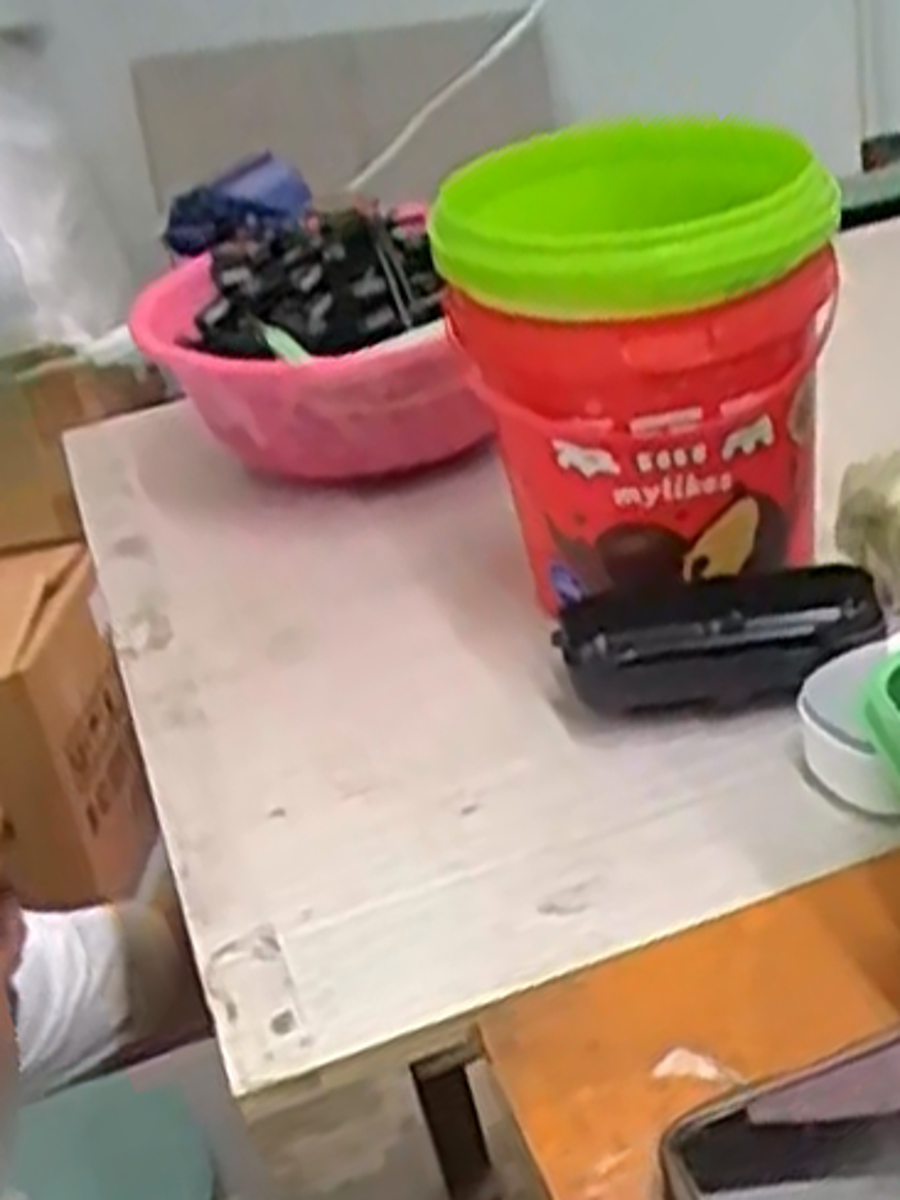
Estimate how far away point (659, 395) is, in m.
0.536
